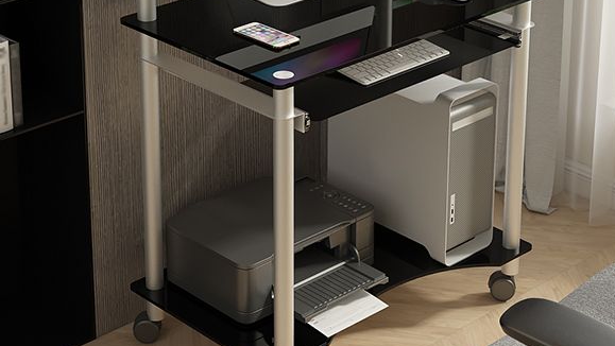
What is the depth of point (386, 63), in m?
4.363
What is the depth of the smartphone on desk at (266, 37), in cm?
414.4
